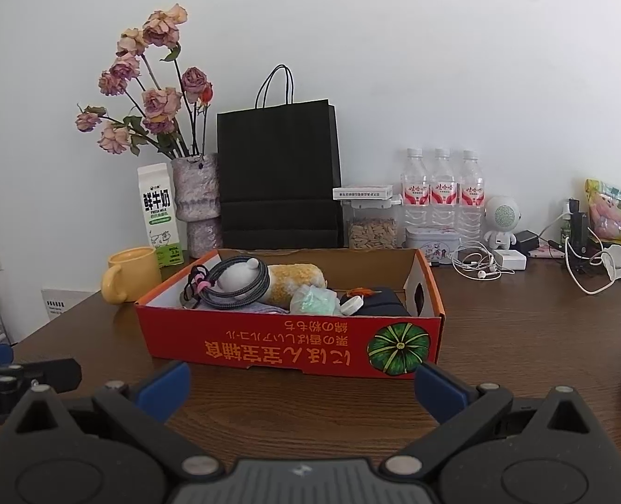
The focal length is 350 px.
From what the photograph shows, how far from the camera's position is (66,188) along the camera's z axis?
954 millimetres

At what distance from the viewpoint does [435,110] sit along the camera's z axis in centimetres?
69.4

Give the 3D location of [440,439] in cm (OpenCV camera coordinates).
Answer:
(2.7, 3.8, 6.0)

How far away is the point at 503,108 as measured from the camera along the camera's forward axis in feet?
2.147

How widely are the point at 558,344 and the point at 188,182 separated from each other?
0.744m

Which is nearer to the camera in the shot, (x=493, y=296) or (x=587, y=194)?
(x=493, y=296)

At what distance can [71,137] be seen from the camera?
2.945 feet

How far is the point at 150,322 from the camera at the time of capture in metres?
0.354

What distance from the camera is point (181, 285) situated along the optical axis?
44.6cm

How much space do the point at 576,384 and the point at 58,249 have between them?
1.444 meters

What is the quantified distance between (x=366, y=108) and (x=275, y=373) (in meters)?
0.615

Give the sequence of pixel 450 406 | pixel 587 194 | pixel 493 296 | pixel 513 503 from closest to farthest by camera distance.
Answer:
1. pixel 513 503
2. pixel 450 406
3. pixel 493 296
4. pixel 587 194

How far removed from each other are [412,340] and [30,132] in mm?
1422

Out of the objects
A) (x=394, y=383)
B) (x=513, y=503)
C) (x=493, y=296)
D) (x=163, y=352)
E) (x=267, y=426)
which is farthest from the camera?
(x=493, y=296)

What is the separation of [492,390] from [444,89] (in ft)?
2.508

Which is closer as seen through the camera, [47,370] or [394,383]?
[47,370]

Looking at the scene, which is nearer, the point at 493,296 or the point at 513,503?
the point at 513,503

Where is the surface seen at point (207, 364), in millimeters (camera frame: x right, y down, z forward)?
(-114, 123, 358)

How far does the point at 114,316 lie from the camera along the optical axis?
497mm

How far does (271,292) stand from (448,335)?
0.751ft

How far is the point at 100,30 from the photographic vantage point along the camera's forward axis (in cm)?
78.1

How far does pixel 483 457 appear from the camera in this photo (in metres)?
0.051

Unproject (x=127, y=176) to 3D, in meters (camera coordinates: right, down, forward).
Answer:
(-0.529, -0.229, 0.892)
